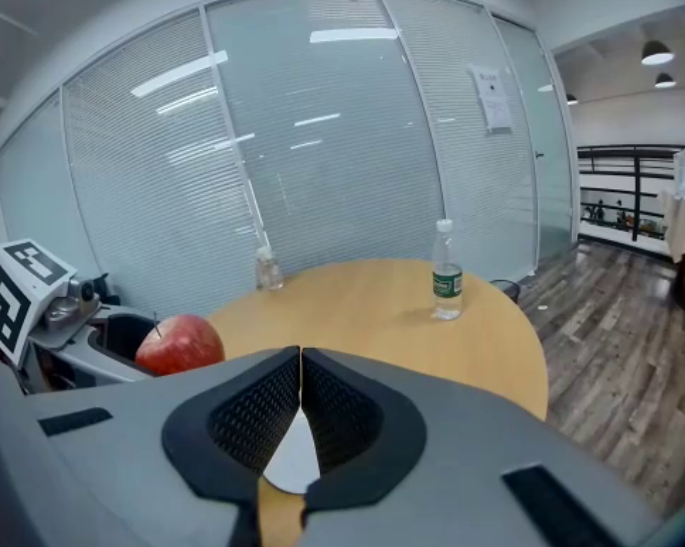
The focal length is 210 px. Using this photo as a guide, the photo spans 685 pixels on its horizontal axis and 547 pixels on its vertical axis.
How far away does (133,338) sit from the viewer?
0.534 ft

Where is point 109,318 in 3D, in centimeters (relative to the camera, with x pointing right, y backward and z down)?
(-23.8, -14.5, 6.0)

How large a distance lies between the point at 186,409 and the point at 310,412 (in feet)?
0.23

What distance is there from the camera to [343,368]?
0.09 metres

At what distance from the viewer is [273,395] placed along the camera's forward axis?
86 mm

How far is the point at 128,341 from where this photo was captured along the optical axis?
0.16m

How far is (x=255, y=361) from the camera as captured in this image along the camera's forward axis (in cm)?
9.0

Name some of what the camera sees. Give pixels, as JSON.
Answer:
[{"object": "plate", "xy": [293, 458]}, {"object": "apple", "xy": [180, 345]}]

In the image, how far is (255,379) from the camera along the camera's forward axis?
0.07 metres

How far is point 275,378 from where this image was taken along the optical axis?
0.283 ft

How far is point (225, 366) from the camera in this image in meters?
0.08

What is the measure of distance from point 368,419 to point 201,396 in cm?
5.4

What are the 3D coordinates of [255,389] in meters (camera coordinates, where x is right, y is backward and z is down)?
(-0.031, -0.073, 0.045)
